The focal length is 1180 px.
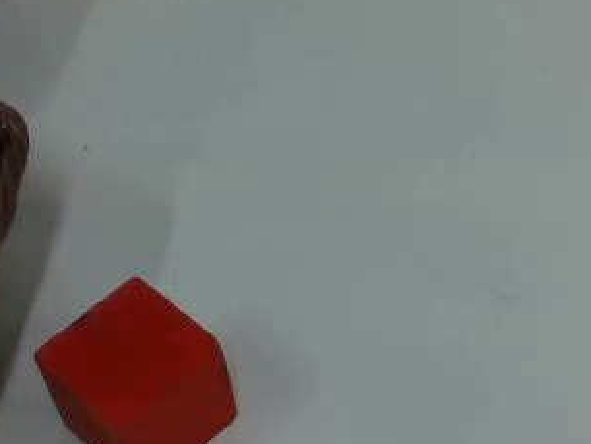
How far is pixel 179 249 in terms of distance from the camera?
1.712 feet

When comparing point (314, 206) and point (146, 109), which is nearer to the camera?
point (314, 206)

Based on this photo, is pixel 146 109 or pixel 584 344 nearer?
pixel 584 344

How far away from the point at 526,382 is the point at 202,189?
17.9 cm

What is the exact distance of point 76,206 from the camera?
54.6 cm

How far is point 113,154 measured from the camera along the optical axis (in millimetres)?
567

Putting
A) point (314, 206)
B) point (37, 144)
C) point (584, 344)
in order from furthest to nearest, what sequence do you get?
1. point (37, 144)
2. point (314, 206)
3. point (584, 344)

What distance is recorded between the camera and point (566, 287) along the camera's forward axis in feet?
1.595

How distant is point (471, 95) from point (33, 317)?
230mm

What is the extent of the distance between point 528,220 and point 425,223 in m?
0.045

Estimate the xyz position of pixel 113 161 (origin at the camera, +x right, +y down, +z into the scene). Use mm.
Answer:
(-85, -28, 564)

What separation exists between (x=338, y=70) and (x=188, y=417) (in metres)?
0.228

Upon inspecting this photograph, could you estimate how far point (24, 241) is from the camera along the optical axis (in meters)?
0.534

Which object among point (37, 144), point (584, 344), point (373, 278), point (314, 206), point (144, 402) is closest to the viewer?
point (144, 402)

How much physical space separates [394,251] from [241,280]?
6.7cm

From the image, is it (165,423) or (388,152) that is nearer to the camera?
(165,423)

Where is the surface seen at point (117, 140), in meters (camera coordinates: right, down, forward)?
(-0.084, -0.038, 0.574)

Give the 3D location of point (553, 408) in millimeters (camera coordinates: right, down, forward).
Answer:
(99, 72, 447)

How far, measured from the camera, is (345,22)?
2.037 feet

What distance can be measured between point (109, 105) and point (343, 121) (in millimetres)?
116

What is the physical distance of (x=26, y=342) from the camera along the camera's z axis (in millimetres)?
495

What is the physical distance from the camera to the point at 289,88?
0.589 metres

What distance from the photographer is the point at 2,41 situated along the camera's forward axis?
0.633 metres
